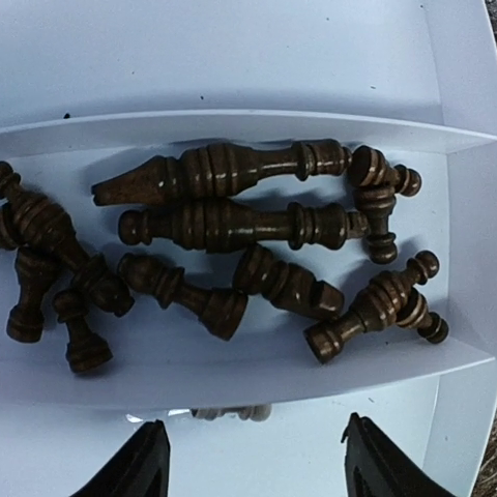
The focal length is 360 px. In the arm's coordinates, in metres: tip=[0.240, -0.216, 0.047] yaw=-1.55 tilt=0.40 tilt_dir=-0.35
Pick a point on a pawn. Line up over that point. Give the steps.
Pawn: at (88, 351)
Where the gripper would land: (246, 401)
Error right in the image: about -0.054 m
Error up in the image: about 0.020 m
Image right, in the arm's axes = (cos(yaw), sin(yaw)) = (cos(-1.55), sin(-1.55)) = (0.021, -1.000)
Image up, in the arm's axes = (-sin(yaw), cos(yaw)) = (1.000, 0.021)
Move = error right * image right + error up * image up = -0.054 * (0.021, -1.000) + 0.020 * (1.000, 0.021) = (0.019, 0.054) m
Goal = tip + move = (0.240, -0.216) + (0.019, 0.054) = (0.259, -0.162) m
Length of the move = sqrt(0.019^2 + 0.054^2) = 0.057 m
Lined up before the move (within 0.02 m)? 0.057 >= 0.02, so no
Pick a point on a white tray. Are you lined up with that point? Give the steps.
White tray: at (180, 69)
Where the gripper would land: (246, 401)
Error right in the image: about -0.022 m
Error up in the image: about 0.116 m
Image right, in the arm's axes = (cos(yaw), sin(yaw)) = (cos(-1.55), sin(-1.55)) = (0.021, -1.000)
Image up, in the arm's axes = (-sin(yaw), cos(yaw)) = (1.000, 0.021)
Move = error right * image right + error up * image up = -0.022 * (0.021, -1.000) + 0.116 * (1.000, 0.021) = (0.116, 0.024) m
Goal = tip + move = (0.240, -0.216) + (0.116, 0.024) = (0.356, -0.192) m
Length of the move = sqrt(0.116^2 + 0.024^2) = 0.118 m
Lined up (within 0.02 m)? 0.118 >= 0.02, so no
